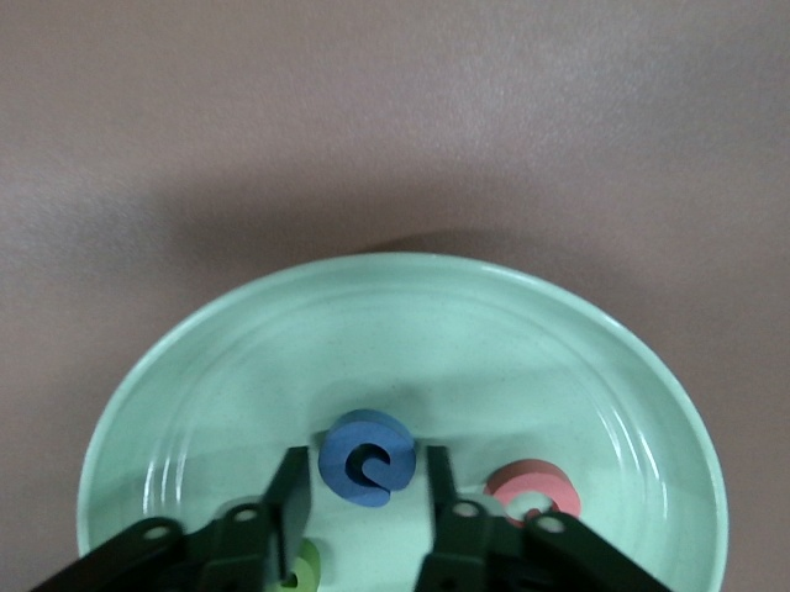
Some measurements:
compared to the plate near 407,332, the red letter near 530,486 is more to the right in this shot.
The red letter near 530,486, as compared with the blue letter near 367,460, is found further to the right in the image.
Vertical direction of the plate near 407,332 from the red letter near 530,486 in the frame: up
